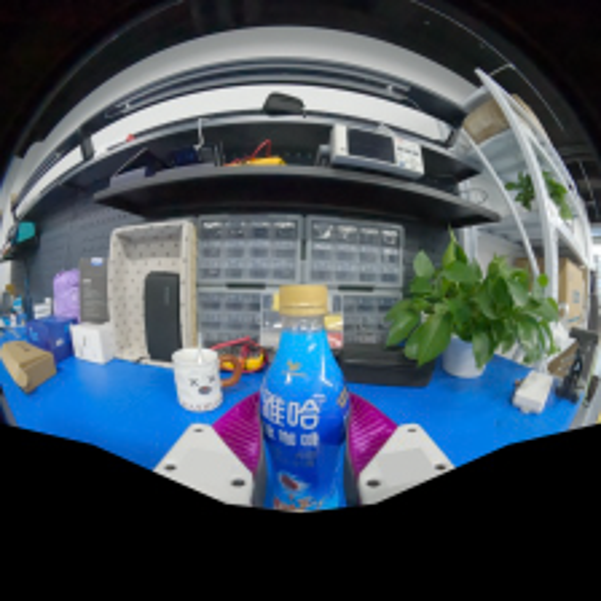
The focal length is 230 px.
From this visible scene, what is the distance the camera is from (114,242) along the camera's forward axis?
453mm

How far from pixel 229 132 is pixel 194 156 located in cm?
13.1

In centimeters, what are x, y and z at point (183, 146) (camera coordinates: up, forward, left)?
(49.9, 56.6, 38.6)

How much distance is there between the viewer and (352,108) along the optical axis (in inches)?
27.76

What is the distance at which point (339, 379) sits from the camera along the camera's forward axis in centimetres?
11.2

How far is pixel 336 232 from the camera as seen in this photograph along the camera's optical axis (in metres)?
0.588

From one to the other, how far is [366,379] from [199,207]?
2.347 feet

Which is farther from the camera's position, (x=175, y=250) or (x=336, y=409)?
(x=175, y=250)

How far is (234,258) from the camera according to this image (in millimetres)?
575

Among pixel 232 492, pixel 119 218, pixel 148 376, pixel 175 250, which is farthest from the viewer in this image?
pixel 119 218

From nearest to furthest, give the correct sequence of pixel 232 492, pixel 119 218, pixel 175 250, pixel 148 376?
pixel 232 492 → pixel 148 376 → pixel 175 250 → pixel 119 218

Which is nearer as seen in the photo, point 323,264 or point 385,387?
point 385,387

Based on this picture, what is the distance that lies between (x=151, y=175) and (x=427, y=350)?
0.797m

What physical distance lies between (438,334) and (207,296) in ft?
1.778

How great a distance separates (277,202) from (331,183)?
0.231 meters

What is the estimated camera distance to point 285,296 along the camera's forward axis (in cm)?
11.2

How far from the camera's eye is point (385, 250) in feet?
1.991

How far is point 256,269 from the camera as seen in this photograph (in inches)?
22.95

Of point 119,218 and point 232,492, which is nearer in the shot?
point 232,492

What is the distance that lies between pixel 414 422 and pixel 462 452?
112 mm

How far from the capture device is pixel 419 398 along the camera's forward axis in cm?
39.3

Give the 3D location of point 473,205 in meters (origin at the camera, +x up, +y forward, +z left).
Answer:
(0.262, 0.479, -0.479)

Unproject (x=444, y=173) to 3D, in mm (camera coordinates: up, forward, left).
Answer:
(487, 678, -548)
